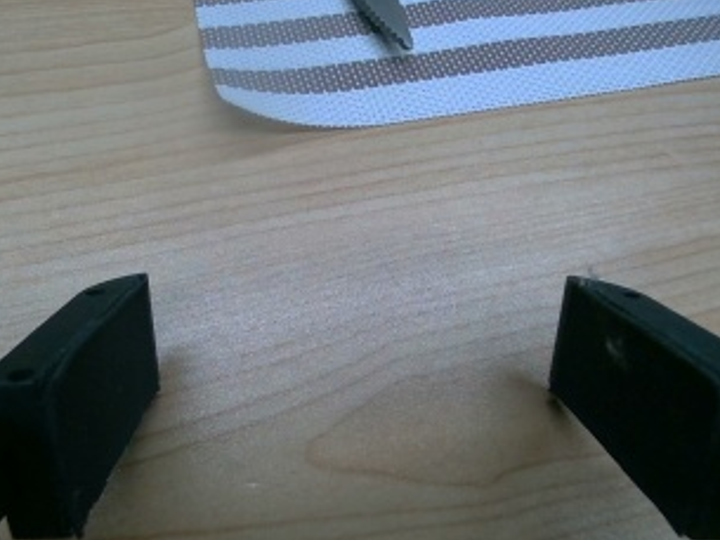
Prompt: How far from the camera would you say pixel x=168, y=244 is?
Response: Pixel x=168, y=244 is at a depth of 11.5 cm.

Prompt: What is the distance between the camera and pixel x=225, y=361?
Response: Seen from the camera, pixel x=225, y=361 lies at a depth of 10.3 cm.

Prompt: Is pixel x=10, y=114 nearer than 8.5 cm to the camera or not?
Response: No

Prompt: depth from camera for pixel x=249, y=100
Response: The camera sees pixel x=249, y=100 at a depth of 13.0 cm.

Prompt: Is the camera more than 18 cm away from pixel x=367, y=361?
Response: No

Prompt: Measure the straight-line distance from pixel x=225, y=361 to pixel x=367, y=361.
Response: Taking depth into account, pixel x=225, y=361 and pixel x=367, y=361 are 2.9 cm apart.

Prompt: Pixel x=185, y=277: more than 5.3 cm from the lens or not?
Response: Yes

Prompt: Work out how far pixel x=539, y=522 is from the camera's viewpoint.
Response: The depth of pixel x=539, y=522 is 9.6 cm.

